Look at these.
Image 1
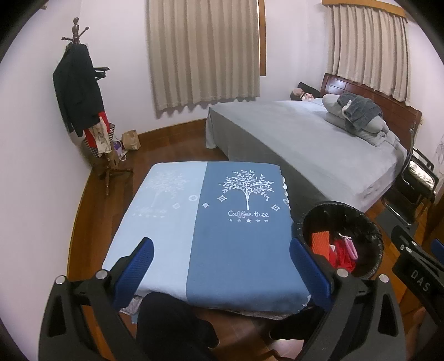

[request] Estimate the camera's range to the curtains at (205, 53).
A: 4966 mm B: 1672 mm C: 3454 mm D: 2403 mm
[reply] B
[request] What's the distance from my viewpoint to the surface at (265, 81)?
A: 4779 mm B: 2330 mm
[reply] B
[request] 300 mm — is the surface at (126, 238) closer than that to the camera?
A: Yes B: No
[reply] B
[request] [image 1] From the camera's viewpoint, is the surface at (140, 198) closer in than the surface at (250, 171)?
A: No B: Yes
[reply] B
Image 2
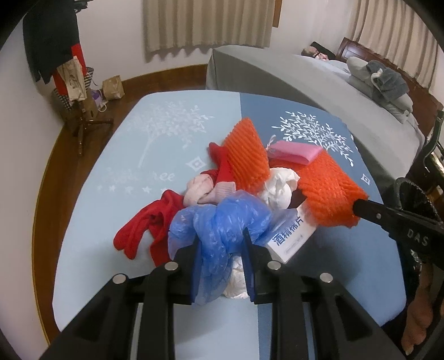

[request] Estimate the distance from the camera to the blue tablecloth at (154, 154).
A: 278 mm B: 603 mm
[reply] A
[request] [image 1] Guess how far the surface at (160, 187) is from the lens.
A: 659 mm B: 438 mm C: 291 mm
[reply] A
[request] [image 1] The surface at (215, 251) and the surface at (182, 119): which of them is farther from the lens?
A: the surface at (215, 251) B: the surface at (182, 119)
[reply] B
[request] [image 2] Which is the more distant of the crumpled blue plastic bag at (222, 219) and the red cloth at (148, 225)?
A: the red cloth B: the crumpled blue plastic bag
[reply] A
